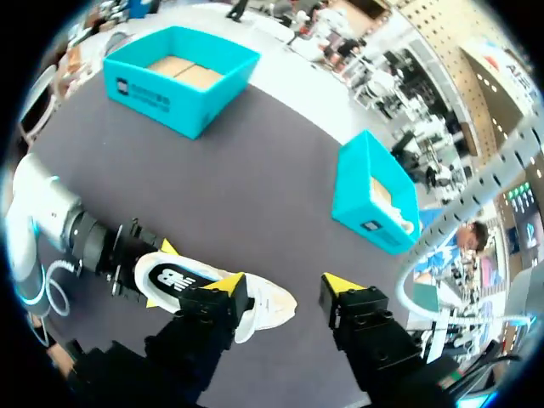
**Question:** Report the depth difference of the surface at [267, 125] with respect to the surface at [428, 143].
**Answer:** -352.6 cm

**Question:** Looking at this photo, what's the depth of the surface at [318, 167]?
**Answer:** 53.4 cm

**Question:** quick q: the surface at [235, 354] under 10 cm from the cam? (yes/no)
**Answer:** No

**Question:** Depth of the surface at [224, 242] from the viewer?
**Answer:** 33.3 cm

